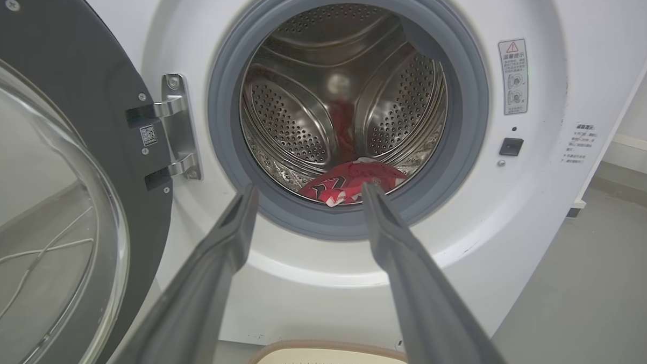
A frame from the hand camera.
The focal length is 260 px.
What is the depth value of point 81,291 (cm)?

The depth is 23.9 cm.

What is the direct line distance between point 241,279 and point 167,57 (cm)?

roughly 34.8 cm

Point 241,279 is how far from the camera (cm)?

That's 44.6 cm.

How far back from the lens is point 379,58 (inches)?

25.4 in, roughly.

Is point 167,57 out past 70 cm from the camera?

No

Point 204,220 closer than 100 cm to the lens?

Yes

